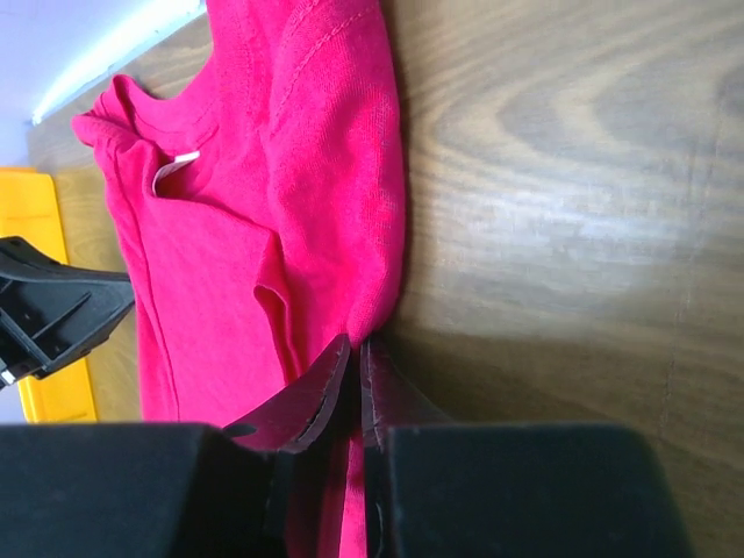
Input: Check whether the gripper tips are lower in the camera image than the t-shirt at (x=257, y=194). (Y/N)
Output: Y.
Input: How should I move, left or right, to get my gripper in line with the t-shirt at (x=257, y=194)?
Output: Left.
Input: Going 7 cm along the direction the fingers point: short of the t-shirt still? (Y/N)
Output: N.
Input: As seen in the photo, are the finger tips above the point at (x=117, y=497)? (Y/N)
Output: Y.
